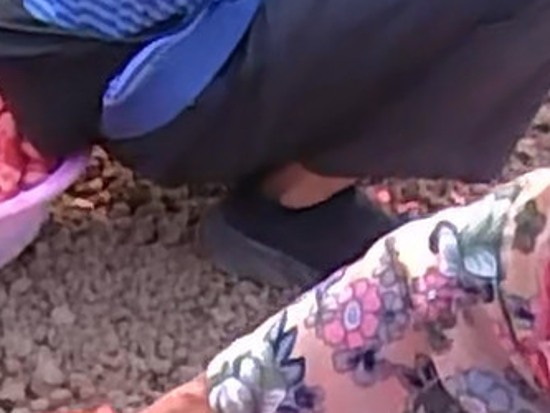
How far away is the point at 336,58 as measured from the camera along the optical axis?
91.7 centimetres

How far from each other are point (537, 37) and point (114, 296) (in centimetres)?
45.8

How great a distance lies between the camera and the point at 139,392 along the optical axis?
3.395ft

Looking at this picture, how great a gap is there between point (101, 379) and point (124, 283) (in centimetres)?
13.4

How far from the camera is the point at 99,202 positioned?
126.1 cm

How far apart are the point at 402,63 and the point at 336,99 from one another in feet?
0.200

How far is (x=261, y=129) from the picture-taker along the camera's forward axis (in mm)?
978

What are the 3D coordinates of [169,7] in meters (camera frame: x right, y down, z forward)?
(-0.092, -0.172, 1.020)

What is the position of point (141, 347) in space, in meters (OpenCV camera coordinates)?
(-0.124, 0.130, 1.077)

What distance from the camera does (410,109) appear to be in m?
1.004

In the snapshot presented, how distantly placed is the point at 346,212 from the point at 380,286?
0.731 m

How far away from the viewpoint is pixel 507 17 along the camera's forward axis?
3.071ft

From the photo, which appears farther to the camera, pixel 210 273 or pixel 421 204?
pixel 421 204

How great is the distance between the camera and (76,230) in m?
1.224

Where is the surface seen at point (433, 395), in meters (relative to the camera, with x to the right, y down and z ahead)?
(0.058, 0.070, 0.439)

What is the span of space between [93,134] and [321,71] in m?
0.261

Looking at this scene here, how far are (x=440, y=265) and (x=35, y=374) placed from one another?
0.676 meters

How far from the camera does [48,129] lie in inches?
42.86

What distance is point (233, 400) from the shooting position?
459mm
